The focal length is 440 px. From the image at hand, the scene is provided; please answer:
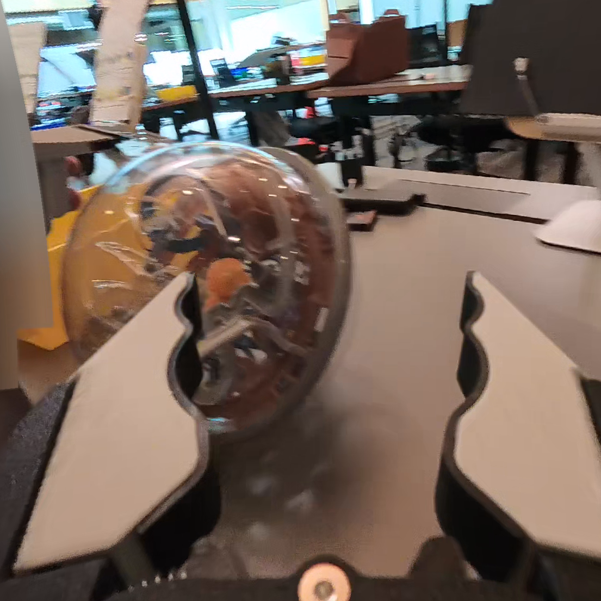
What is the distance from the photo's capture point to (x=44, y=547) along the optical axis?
0.06 metres

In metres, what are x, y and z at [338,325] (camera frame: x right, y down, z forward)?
(0.024, 0.015, 0.252)

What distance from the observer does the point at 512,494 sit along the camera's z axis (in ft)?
0.21

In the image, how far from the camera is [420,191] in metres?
0.77

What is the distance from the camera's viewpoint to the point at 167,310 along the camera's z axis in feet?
0.37

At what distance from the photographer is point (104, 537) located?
6.3cm

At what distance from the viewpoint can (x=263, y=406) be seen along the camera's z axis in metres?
0.25

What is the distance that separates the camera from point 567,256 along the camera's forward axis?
48.2 centimetres

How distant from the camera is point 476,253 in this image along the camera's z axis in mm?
525

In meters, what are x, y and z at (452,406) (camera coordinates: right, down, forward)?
(0.116, 0.080, 0.316)

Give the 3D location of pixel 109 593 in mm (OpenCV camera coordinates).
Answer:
(-24, 38, 58)

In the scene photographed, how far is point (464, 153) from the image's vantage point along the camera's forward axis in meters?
1.98
